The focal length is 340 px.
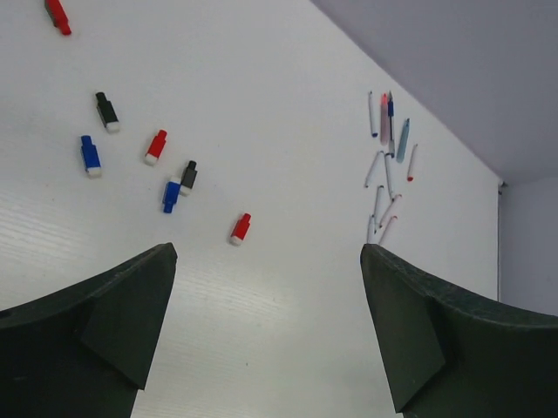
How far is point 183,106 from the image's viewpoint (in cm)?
40.3

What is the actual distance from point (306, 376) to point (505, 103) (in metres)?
0.632

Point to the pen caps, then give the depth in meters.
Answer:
(171,196), 0.366 meters

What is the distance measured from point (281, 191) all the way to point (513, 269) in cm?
68.4

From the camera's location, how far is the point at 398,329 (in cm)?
10.6

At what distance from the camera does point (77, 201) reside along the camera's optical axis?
12.69 inches

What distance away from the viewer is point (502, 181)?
0.894m

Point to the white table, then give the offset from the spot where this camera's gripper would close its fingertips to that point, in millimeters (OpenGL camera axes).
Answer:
(288,348), offset (14, -153, -276)

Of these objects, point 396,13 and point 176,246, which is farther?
point 396,13

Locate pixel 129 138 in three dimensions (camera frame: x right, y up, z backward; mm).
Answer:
(-161, 80, -360)

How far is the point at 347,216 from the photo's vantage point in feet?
1.728

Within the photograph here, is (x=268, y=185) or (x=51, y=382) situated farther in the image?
(x=268, y=185)

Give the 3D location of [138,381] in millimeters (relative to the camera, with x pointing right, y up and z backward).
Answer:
(-48, -56, -113)

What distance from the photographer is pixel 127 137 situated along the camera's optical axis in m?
0.359

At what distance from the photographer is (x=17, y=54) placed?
315 mm

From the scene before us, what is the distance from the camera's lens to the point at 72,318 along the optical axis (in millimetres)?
78

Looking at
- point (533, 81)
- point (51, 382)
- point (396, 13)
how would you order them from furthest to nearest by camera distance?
point (533, 81)
point (396, 13)
point (51, 382)

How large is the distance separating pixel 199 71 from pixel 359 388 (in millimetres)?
479

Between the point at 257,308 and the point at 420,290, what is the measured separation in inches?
13.40
